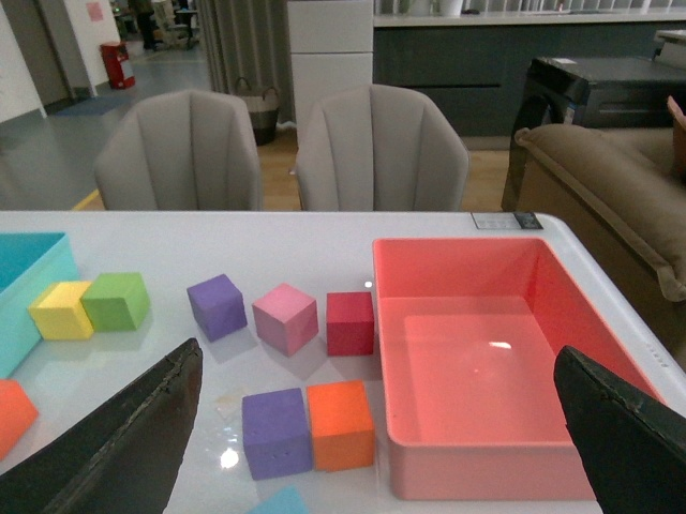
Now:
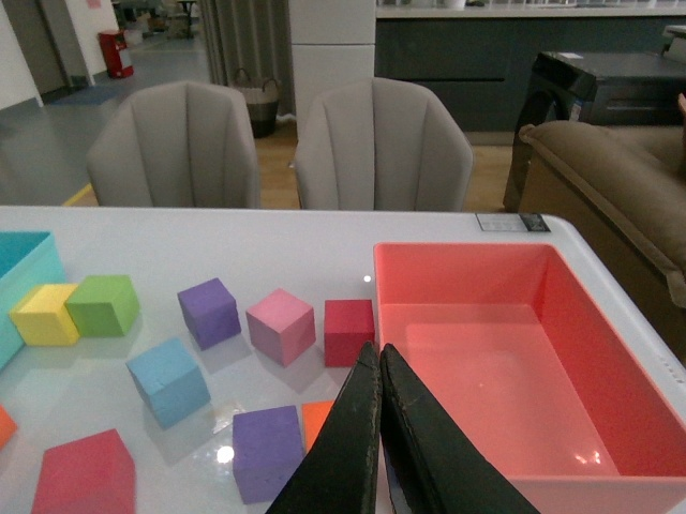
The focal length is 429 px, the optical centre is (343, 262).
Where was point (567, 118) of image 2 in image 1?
[561, 121]
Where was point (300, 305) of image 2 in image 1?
[304, 298]
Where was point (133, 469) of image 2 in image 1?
hidden
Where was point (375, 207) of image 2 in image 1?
[375, 208]
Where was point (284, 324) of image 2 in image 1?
[288, 315]
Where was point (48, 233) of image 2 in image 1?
[63, 234]
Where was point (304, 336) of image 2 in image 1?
[308, 327]
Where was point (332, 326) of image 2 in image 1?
[334, 316]
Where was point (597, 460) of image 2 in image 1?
hidden
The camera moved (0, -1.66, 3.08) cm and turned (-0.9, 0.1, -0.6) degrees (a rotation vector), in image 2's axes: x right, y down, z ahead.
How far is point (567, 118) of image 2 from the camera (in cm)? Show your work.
Same point in image 1: (561, 121)
Lens distortion: small
Corrected for the turn = (561, 121) rotated by (0.9, -0.1, 0.6) degrees = (563, 116)
Parallax in x = 563 - 567 = -4 px, too small to triangulate
Estimated depth ≈ 178.6 cm
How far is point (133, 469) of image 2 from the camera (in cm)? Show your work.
Same point in image 1: hidden, so can't triangulate
Estimated depth ≈ 41.9 cm
